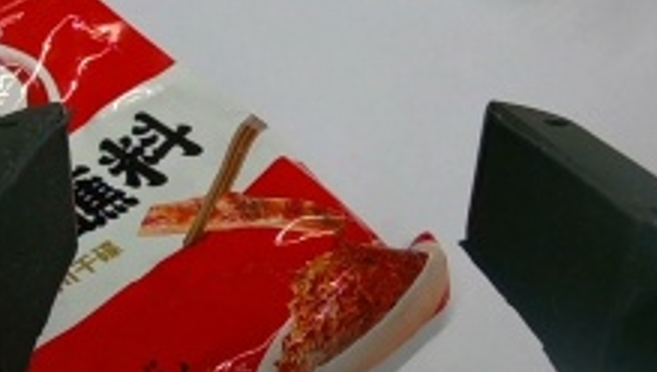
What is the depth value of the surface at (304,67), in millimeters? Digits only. 228
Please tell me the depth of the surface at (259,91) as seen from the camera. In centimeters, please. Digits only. 21.7
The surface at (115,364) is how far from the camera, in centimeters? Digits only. 13.2
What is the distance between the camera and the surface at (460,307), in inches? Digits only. 7.1
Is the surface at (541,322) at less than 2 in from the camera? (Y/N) N
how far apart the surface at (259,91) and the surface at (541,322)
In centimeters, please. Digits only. 14.1
